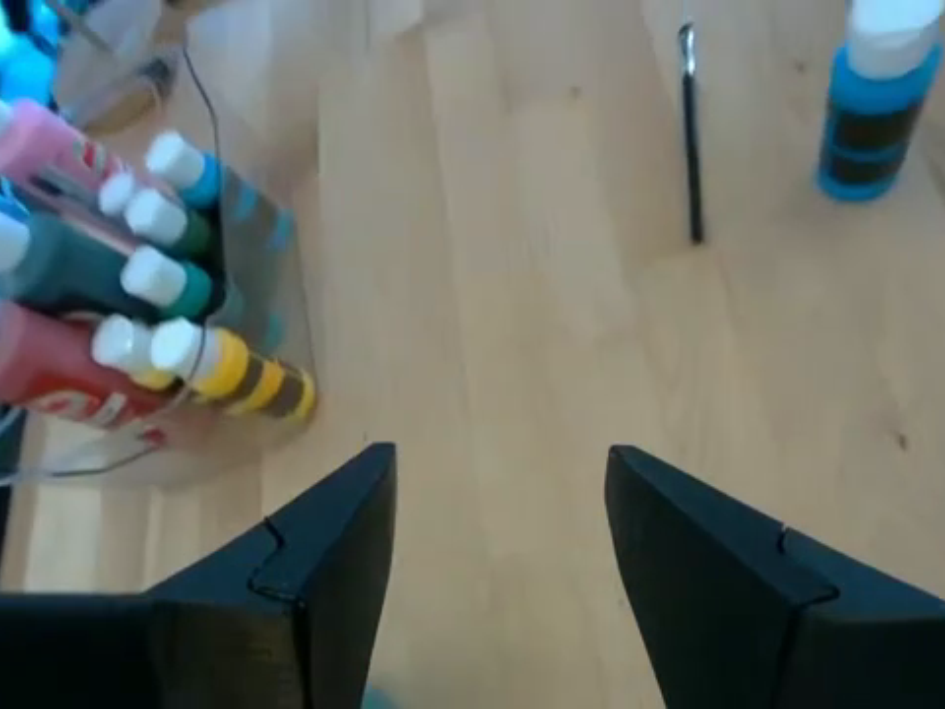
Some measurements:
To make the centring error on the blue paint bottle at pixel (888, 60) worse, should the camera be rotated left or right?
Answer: left
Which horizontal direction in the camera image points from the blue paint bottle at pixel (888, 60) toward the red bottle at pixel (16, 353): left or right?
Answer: left
